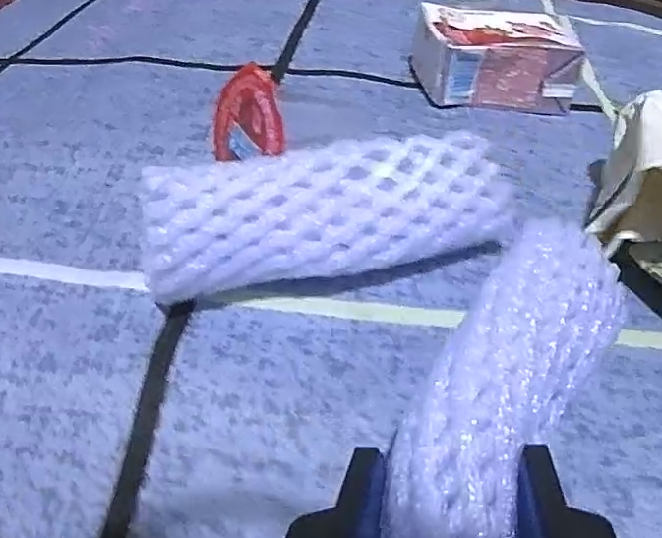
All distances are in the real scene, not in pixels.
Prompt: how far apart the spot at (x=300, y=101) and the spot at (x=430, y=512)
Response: 202 millimetres

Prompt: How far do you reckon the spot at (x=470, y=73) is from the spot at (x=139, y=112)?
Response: 146 millimetres

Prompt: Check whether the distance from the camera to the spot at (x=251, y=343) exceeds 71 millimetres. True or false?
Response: True

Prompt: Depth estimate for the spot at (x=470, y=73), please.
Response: 254 millimetres

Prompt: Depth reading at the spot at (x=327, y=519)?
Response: 94 millimetres

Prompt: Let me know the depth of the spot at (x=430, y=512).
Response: 99 millimetres

